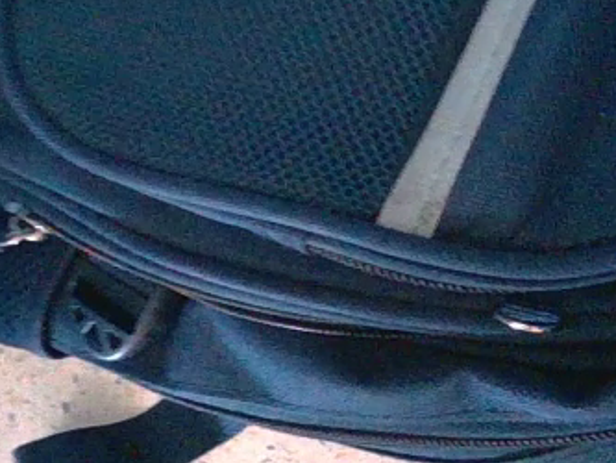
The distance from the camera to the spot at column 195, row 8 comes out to 14.0cm.
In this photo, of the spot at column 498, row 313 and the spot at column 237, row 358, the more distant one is the spot at column 237, row 358.
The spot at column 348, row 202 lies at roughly 12.7cm from the camera.
